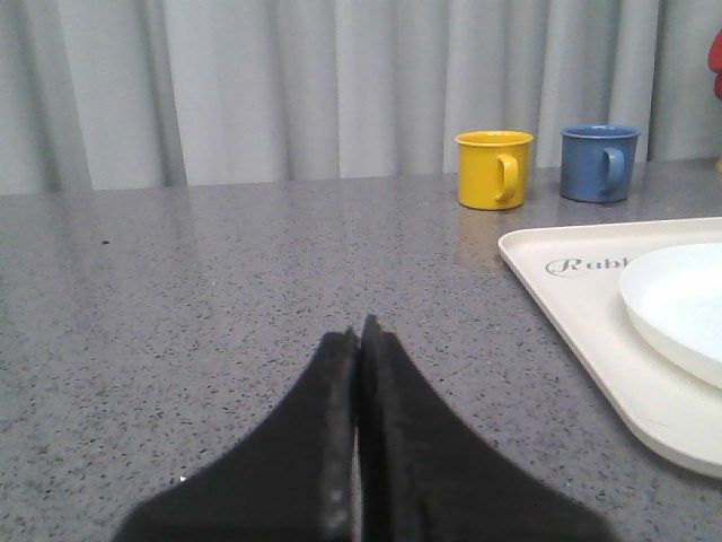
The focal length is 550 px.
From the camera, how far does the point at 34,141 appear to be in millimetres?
690

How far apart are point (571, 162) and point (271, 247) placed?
0.315 metres

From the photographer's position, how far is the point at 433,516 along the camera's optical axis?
0.195 ft

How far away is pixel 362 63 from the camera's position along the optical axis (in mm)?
667

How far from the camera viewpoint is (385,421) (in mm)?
84

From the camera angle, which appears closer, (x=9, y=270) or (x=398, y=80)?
(x=9, y=270)

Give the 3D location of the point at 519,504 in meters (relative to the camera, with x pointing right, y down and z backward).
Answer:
(0.017, 0.029, -0.062)

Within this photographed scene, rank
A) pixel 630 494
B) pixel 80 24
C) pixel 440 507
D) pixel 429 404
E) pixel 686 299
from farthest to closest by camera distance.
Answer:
1. pixel 80 24
2. pixel 686 299
3. pixel 630 494
4. pixel 429 404
5. pixel 440 507

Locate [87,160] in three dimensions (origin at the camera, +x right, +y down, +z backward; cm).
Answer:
(-34.2, -10.6, -69.5)

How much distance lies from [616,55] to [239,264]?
540mm

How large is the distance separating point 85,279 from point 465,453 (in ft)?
1.406

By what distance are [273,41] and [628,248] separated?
1.504ft

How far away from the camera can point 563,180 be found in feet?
1.913

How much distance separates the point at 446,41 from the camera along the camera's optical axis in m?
0.673

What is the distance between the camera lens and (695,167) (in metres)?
0.674

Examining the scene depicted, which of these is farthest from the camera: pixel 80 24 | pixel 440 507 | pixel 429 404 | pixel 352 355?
pixel 80 24

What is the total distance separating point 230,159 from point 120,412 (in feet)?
1.556

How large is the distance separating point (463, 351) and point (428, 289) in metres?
0.083

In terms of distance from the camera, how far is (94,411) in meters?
0.272

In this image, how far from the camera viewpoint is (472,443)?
2.99 inches

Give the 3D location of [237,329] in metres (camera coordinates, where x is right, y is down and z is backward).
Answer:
(-0.078, 0.052, -0.345)

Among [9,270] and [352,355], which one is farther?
[9,270]

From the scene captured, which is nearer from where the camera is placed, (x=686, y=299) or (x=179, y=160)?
(x=686, y=299)
